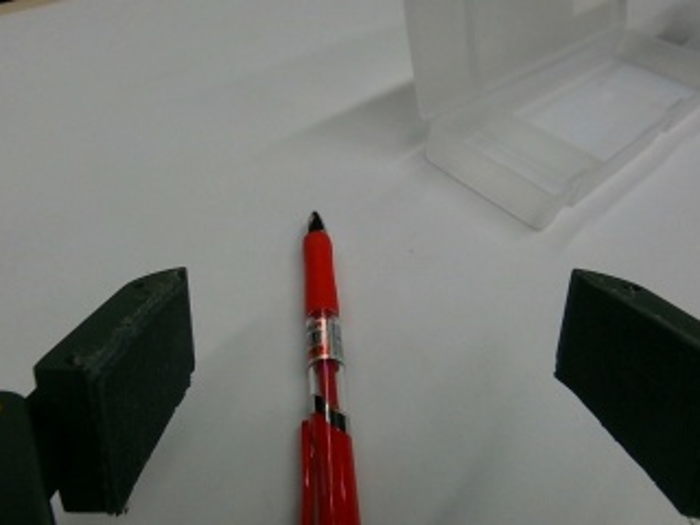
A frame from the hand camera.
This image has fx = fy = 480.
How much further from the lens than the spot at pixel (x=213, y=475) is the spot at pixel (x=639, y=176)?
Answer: 4.5 in
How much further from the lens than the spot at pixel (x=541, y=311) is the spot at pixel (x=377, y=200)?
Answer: 1.5 in
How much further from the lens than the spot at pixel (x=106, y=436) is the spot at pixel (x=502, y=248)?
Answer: 5.6 in
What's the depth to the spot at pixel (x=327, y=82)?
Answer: 11.6 in
